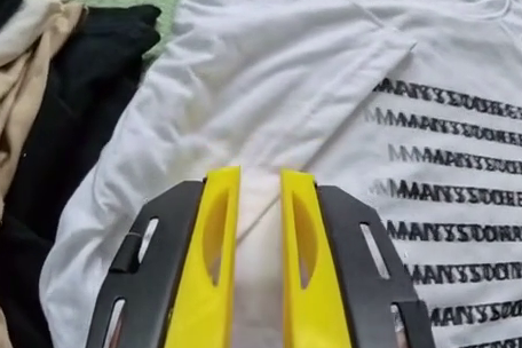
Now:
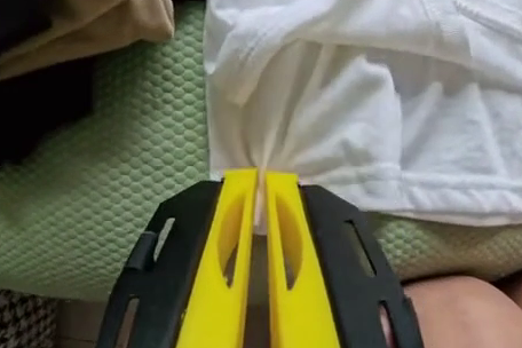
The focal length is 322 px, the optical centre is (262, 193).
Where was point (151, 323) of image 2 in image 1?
on the gripper
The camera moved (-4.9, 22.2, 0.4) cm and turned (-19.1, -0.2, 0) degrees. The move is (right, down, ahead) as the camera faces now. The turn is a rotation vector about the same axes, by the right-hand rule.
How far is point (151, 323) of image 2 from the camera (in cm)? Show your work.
Match in image 1: it moves with the camera, so can't triangulate
Estimated depth ≈ 7.0 cm
